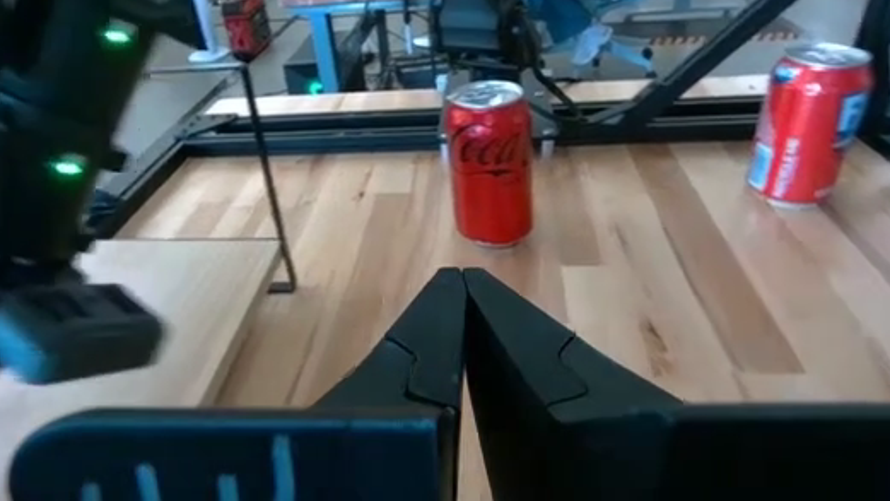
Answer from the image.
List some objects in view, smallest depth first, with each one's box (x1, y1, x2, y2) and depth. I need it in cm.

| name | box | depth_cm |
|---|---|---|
| red soda can | [748, 43, 875, 207] | 41.6 |
| wooden board | [207, 75, 767, 115] | 68.3 |

